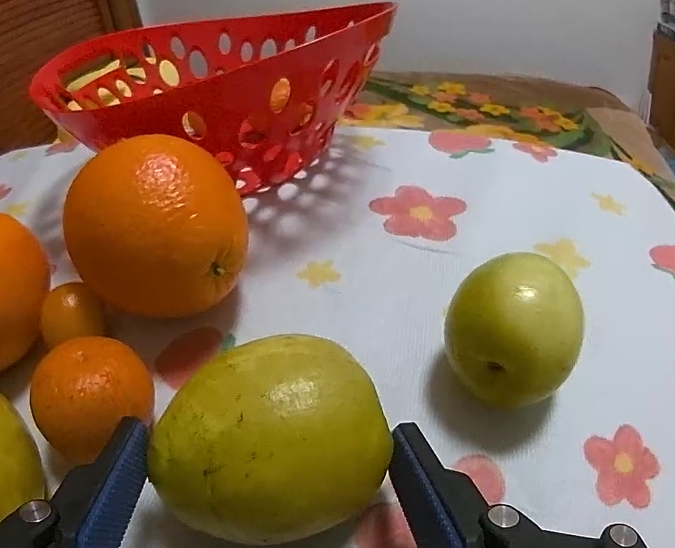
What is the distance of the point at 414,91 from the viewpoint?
117.7 cm

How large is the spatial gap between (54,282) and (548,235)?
0.28 metres

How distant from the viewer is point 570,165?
0.29m

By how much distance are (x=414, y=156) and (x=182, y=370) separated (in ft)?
0.70

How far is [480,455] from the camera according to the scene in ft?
0.45

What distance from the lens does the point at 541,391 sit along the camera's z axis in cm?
12.8

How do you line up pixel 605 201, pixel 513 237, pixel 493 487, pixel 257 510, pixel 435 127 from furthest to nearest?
pixel 435 127, pixel 605 201, pixel 513 237, pixel 493 487, pixel 257 510

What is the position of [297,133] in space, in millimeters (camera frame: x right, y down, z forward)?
(-20, -76, 229)

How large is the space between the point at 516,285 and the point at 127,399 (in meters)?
0.13

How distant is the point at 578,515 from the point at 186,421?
5.05 inches

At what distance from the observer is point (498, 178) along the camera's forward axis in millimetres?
272

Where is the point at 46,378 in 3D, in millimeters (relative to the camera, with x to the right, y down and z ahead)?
(-96, 34, 120)

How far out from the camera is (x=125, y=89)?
30.8 cm

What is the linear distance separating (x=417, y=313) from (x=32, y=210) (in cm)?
29.7

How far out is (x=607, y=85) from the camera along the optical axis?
5.635ft

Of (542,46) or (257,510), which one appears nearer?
(257,510)

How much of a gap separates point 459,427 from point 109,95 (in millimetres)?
328

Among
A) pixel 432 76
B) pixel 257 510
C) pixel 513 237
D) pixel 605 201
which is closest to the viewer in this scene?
pixel 257 510

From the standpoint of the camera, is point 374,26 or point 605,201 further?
point 605,201

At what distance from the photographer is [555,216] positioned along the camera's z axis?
23.9cm

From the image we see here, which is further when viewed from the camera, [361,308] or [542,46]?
[542,46]

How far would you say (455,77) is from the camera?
123.9 cm

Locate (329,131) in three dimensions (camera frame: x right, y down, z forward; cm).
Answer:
(-0.3, -8.8, 26.5)
